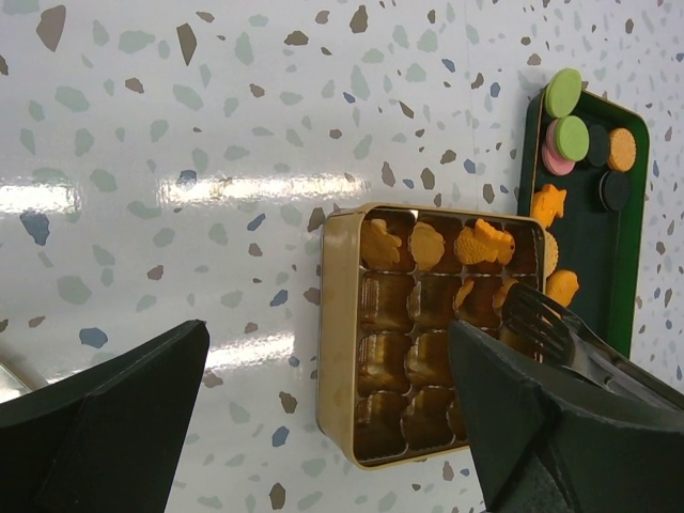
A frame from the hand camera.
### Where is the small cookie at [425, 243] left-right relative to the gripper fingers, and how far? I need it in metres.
Right 0.067 m

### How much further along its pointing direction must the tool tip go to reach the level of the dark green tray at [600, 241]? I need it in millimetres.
245 mm

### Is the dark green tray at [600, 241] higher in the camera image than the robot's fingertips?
Yes

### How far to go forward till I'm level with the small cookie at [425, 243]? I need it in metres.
0.140 m

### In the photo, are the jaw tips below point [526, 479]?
No

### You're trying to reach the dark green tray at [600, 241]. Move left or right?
Right

